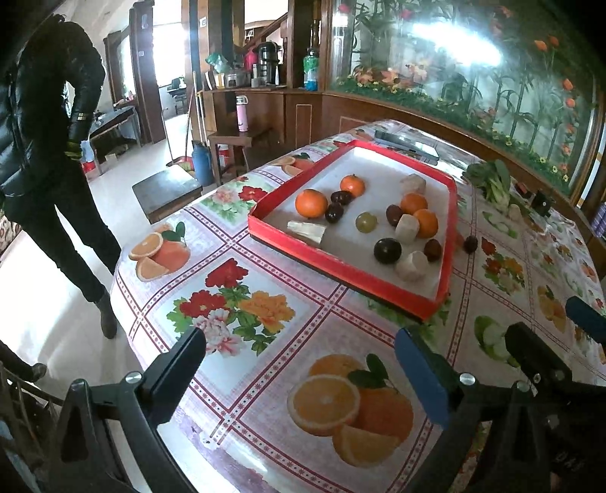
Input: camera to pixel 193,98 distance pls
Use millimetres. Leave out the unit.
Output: 1526
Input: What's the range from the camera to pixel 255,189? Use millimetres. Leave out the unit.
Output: 297
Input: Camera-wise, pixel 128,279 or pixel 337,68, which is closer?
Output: pixel 128,279
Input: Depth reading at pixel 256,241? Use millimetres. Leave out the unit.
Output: 240
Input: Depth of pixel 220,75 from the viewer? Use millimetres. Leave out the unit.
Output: 1282
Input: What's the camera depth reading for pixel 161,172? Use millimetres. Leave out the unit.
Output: 937
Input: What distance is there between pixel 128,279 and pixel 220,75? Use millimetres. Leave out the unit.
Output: 1854
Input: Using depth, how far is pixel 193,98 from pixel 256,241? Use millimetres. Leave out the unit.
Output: 2112
